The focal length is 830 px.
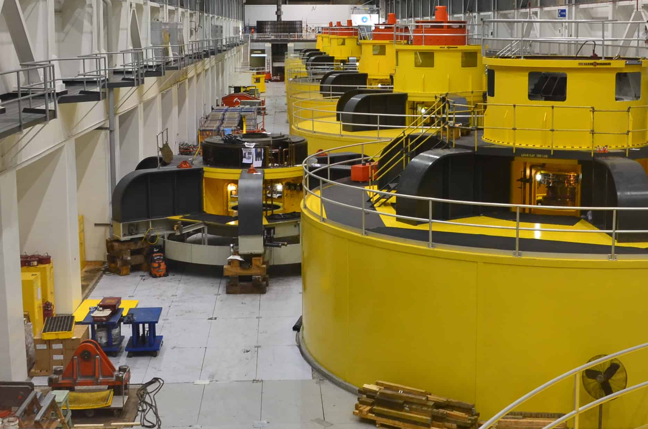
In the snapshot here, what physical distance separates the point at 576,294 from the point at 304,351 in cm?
559

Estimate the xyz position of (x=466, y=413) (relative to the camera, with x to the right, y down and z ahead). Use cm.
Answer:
(206, 282, 1205)

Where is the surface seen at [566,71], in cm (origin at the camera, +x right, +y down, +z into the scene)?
(425, -251, 1415)

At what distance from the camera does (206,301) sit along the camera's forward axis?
18.4 meters

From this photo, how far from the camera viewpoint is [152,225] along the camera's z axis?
71.4 feet

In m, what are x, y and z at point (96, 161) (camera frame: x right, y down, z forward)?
(-5.66, -1.37, 21.20)

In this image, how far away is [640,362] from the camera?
11515 mm

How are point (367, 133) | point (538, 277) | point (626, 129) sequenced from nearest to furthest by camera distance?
point (538, 277)
point (626, 129)
point (367, 133)

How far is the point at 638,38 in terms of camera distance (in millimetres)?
19545

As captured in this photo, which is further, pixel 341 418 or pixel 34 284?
pixel 34 284

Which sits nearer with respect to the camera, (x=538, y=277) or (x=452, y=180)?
(x=538, y=277)

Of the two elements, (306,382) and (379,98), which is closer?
(306,382)

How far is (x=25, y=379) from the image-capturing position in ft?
47.4

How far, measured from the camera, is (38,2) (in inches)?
568

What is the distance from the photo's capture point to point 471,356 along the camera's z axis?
12220 mm

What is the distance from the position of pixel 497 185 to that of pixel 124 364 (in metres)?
7.35

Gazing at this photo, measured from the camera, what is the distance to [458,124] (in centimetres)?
1808

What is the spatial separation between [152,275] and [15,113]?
8783mm

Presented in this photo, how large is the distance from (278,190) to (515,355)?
34.4 feet

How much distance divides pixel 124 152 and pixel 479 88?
10.9m

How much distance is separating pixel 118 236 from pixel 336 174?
582 cm

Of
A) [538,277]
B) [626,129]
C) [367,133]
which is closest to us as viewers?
[538,277]

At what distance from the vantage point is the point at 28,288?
52.6 feet
